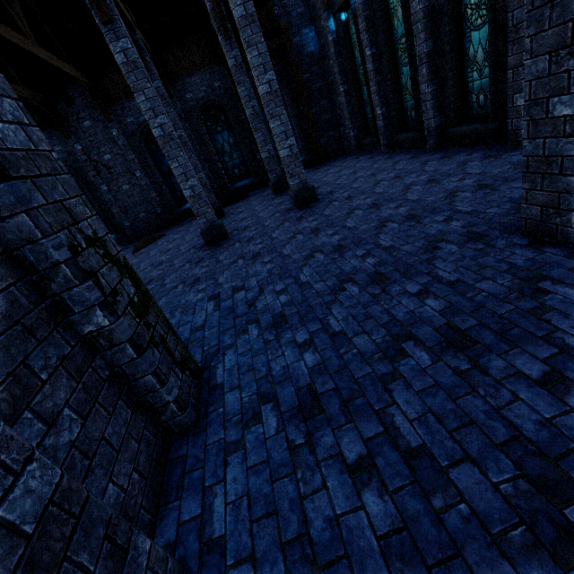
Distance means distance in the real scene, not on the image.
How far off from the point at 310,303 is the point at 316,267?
110 cm

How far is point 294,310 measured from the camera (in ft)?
13.3

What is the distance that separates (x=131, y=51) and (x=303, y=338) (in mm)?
8000

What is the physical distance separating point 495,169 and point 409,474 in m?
6.57

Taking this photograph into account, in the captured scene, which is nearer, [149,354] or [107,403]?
[107,403]

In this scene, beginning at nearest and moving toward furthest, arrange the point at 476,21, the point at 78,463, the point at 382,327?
the point at 78,463
the point at 382,327
the point at 476,21

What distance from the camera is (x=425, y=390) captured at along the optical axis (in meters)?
2.34

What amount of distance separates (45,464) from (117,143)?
53.4 ft

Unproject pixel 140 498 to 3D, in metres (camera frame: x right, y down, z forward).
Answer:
(-1.09, 1.56, 2.12)

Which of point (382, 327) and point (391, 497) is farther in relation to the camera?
point (382, 327)

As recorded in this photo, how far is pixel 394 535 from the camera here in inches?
64.8

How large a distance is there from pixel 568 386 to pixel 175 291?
6340mm

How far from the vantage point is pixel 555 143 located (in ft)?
9.55

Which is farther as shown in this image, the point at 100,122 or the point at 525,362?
the point at 100,122

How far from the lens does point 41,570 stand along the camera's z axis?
110 centimetres

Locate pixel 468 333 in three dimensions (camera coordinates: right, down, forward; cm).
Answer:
(169, 43, 267)

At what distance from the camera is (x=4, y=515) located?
1058 millimetres

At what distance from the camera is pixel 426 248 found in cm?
423

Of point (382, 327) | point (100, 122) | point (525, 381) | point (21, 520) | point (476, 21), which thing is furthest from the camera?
point (100, 122)

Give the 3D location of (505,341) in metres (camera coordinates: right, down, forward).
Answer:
(1.87, 0.47, 2.46)

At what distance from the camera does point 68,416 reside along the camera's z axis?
6.01 ft

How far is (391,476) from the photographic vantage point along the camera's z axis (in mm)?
1901

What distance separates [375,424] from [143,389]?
2.00 meters
